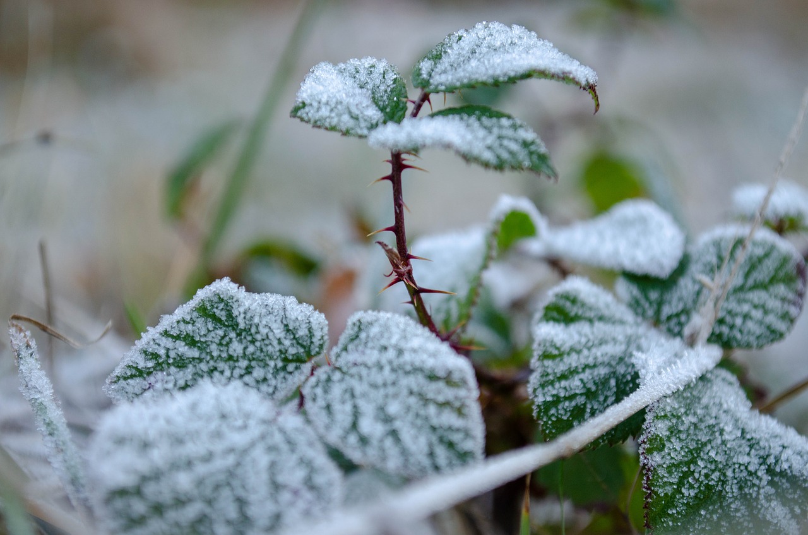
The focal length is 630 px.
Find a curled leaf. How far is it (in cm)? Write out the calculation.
Pixel: (498, 60)
Edges: (415, 64), (593, 70)
Size in pixels = sqrt((593 - 415)**2 + (70 - 64)**2) = 178 px
Physical size ~ 3.4 cm
Depth = focal length * physical size / size in pixels = 630 * 3.4 / 178 = 12.0 cm
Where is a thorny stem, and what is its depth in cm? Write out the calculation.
Pixel: (399, 232)
Edges: (421, 91), (421, 324)
Size in pixels = 324 - 91 = 233 px
Physical size ~ 4.6 cm
Depth = focal length * physical size / size in pixels = 630 * 4.6 / 233 = 12.4 cm
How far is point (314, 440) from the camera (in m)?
0.11
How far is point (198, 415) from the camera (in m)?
0.11
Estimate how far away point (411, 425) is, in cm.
11.0
